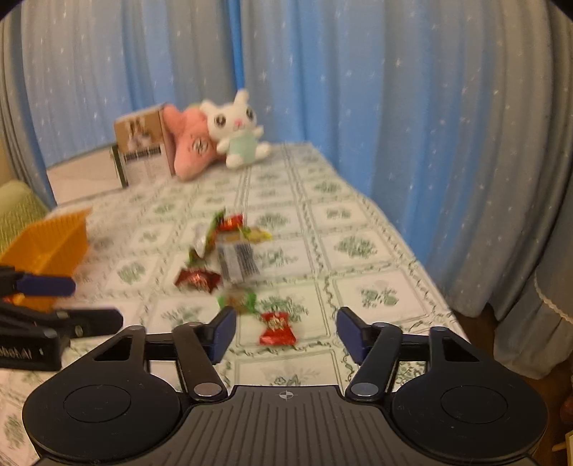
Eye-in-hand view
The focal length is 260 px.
Between the surface at (239, 325) and the surface at (444, 259), the nearer to the camera turns out to be the surface at (239, 325).
Between the surface at (295, 28) and the surface at (399, 238), the lens is nearest to the surface at (399, 238).
The surface at (273, 359) sits 21.8 cm from the camera.
In camera coordinates, the surface at (315, 94) has a depth of 72.8 cm.
